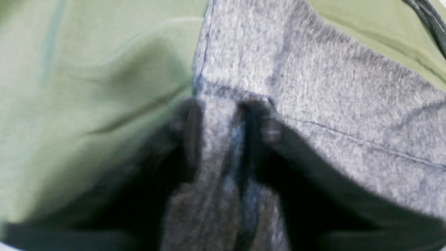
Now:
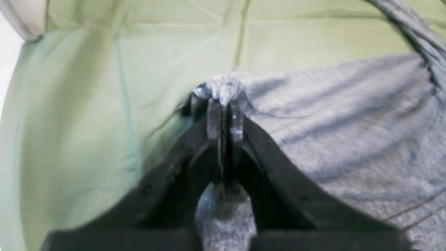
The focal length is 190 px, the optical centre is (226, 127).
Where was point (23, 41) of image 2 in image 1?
out of view
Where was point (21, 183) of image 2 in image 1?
out of view
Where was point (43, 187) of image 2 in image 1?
out of view
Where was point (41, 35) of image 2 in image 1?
out of view
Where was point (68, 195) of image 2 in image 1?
out of view
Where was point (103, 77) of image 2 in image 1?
out of view
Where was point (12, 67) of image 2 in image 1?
out of view
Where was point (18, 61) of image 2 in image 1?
out of view
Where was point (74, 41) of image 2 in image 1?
out of view
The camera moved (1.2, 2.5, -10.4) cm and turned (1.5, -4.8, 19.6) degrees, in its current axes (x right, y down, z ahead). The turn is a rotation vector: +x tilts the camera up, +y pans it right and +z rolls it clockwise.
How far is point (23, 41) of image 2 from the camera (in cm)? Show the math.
Match in image 1: out of view, so can't triangulate
Estimated depth ~ 22.1 cm
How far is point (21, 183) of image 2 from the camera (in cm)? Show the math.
Match in image 1: out of view, so can't triangulate
Estimated depth ~ 17.5 cm
